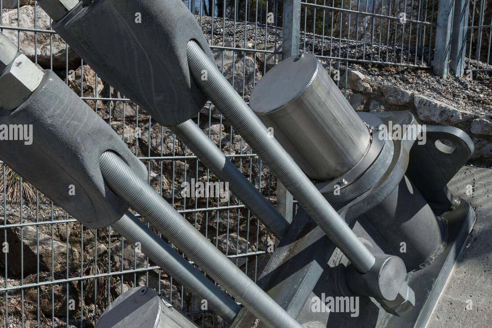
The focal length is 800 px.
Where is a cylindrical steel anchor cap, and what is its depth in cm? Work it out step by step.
Pixel: (310, 118)
Edges: (273, 68), (350, 168)
Span in pixels = sqrt((350 - 273)^2 + (168 - 68)^2) = 126 px
True span ≈ 31.1 cm
Distance from the camera = focal length * true span / span in pixels = 800 * 31.1 / 126 = 197.5 cm
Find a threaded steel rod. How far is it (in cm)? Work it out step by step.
Pixel: (275, 156)
Edges: (187, 46), (369, 268)
Span in pixels = sqrt((369 - 187)^2 + (268 - 46)^2) = 287 px
True span ≈ 62.3 cm
Distance from the camera = focal length * true span / span in pixels = 800 * 62.3 / 287 = 173.7 cm
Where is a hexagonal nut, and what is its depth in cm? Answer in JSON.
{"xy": [16, 83], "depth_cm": 138.2}
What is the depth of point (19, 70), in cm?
138.5
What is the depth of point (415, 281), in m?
2.136
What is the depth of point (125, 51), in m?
1.479
